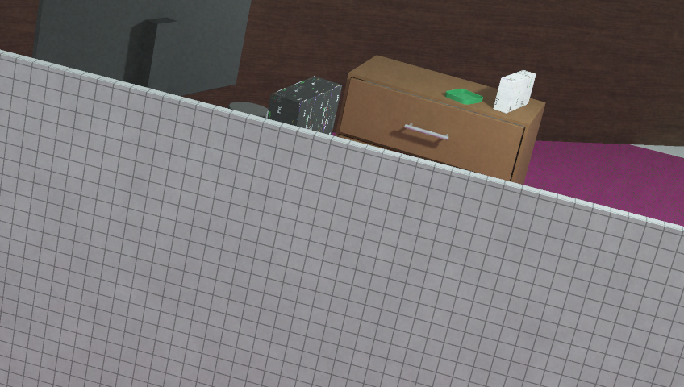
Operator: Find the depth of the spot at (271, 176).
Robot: 173 cm
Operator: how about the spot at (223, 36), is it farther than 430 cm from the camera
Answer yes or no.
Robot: No
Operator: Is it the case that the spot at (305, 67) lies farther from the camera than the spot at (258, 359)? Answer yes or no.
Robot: Yes
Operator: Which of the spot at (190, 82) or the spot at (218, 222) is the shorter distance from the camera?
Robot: The spot at (218, 222)
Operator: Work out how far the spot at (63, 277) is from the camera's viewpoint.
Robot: 184 cm
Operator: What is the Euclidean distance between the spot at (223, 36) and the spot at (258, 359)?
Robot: 75 cm
